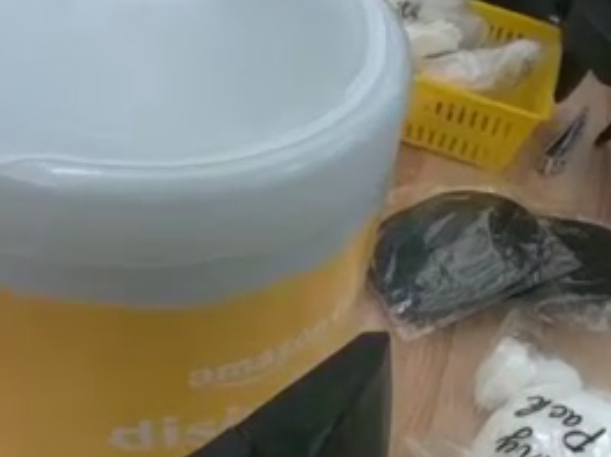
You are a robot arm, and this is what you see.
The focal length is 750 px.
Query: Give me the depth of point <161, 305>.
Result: Looks like 13.7 centimetres.
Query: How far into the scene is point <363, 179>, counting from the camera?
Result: The camera is 14.4 centimetres from point <363, 179>.
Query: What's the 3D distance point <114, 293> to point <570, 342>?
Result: It's about 29.5 centimetres.
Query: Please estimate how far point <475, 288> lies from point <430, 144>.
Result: The distance is about 12.3 centimetres.
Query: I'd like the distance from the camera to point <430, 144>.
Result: Somewhere near 45.9 centimetres.
